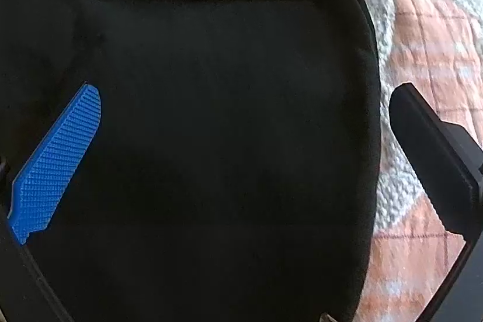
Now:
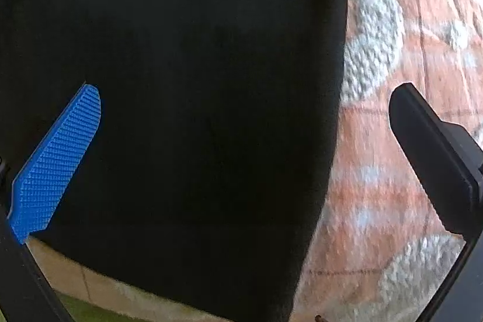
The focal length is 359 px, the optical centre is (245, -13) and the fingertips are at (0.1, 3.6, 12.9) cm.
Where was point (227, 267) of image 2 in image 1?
out of view
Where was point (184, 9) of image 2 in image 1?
[227, 148]
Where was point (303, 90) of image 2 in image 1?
[341, 225]
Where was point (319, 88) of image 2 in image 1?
[354, 219]
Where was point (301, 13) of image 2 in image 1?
[339, 153]
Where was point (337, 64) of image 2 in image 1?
[371, 198]
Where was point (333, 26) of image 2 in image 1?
[369, 163]
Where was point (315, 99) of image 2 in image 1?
[351, 229]
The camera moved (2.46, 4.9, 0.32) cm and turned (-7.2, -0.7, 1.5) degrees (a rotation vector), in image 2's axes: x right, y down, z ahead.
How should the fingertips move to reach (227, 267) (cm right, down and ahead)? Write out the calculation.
Match in image 1: out of view, so can't triangulate
Depth ≈ 10.9 cm
Right of the camera ≈ -0.7 cm
Down from the camera ≈ 11.0 cm
Offset = (right, down, depth) - fingertips = (-0.7, 11.0, 10.9) - (0.1, 3.6, 12.9) = (-0.8, 7.4, -2.0) cm
Between the fingers? no
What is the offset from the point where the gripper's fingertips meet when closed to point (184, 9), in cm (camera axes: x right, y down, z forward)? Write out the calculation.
Match in image 1: (227, 148)
Lens distortion: too large to triangulate
Depth ≈ 17.7 cm
Right of the camera = (x - centre x) · depth / focal length = (184 - 245) · 17.7 / 359 = -3.0 cm
Down from the camera = (y - centre y) · depth / focal length = (9 - (-13)) · 17.7 / 359 = 1.1 cm
Offset = (right, down, depth) - fingertips = (-3.0, 1.1, 17.7) - (0.1, 3.6, 12.9) = (-3.1, -2.5, 4.8) cm
Between the fingers? no
